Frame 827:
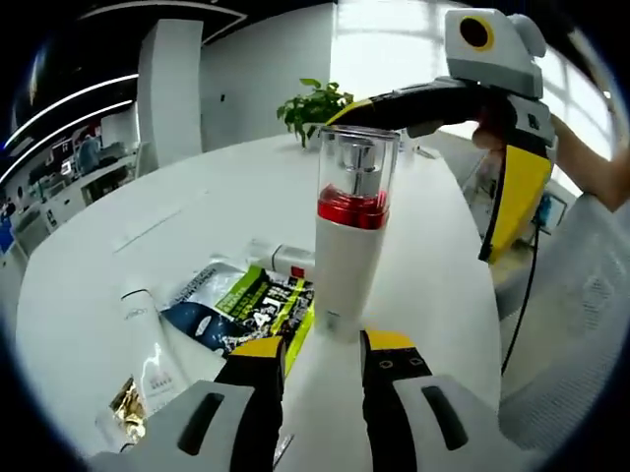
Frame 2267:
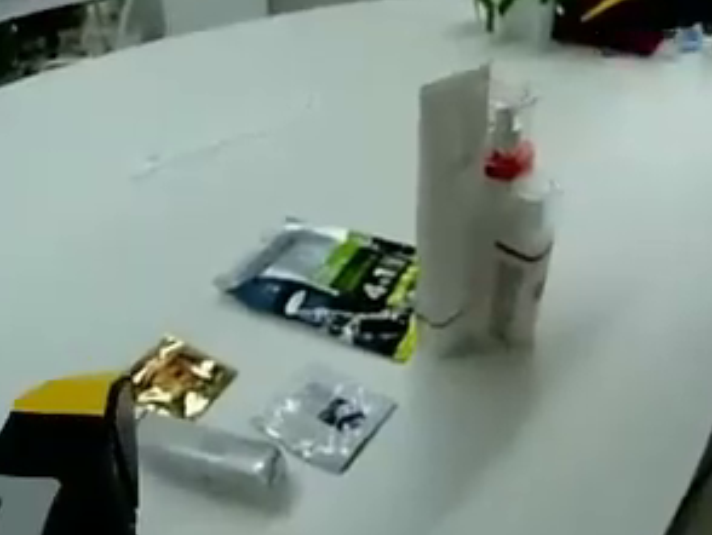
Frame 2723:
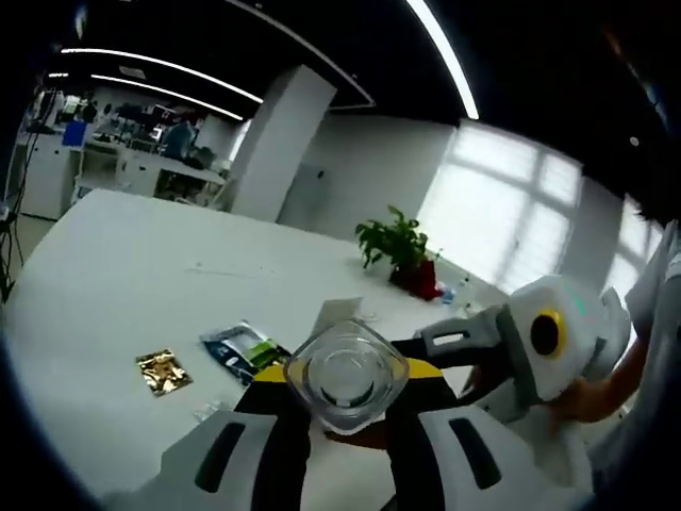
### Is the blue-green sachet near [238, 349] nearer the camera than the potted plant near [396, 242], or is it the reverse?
The blue-green sachet

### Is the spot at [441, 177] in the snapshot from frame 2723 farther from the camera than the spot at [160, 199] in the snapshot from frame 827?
Yes

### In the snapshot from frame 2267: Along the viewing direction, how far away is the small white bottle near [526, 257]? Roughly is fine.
About 29 cm

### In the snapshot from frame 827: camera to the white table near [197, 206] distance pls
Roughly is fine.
About 38 cm

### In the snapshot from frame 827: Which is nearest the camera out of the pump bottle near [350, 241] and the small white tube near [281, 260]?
The pump bottle

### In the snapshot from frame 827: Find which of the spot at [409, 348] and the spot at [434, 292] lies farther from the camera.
The spot at [434, 292]

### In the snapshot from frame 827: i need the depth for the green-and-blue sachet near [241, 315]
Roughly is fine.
About 18 cm

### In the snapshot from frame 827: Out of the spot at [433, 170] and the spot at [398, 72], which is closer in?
The spot at [433, 170]

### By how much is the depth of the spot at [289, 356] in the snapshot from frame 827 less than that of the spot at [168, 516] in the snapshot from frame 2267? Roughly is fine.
9 cm

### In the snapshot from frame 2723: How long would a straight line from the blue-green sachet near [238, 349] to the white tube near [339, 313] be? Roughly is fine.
About 21 cm

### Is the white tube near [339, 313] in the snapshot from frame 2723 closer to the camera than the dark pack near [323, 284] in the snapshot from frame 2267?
Yes

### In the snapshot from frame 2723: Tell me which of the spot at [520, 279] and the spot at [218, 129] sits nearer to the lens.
The spot at [520, 279]

